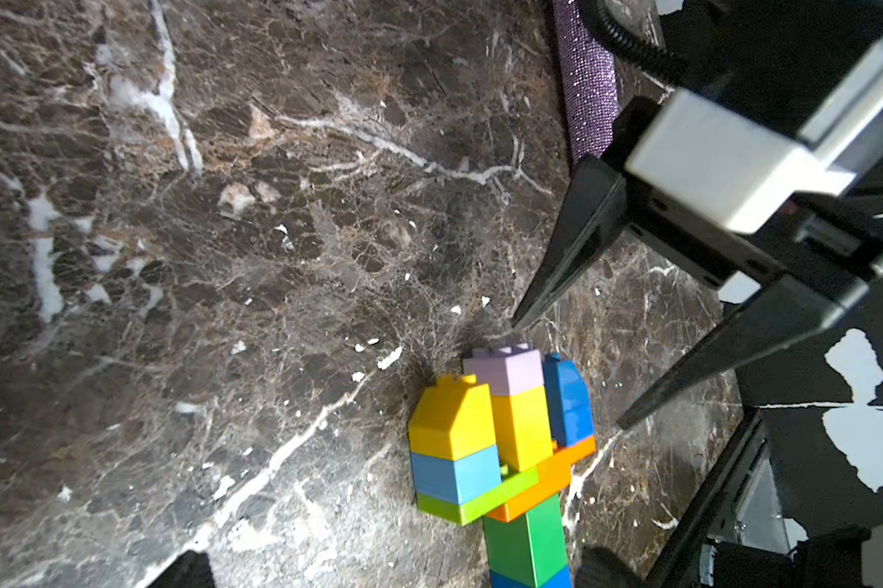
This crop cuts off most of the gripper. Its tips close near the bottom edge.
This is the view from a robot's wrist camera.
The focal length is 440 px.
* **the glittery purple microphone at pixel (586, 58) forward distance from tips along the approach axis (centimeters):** 33
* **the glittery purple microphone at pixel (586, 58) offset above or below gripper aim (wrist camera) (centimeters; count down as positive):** -11
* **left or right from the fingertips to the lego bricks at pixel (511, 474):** right
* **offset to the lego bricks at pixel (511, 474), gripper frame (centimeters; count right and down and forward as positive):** 7, 8, 11
